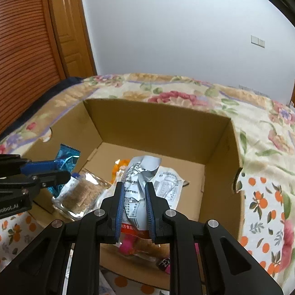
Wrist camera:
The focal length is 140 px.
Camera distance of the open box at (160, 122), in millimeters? 260 millimeters
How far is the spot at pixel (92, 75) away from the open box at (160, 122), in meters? 1.797 meters
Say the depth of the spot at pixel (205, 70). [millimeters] 1262 millimeters
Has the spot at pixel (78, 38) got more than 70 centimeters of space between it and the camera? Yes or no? Yes
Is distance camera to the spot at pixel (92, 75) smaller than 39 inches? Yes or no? No
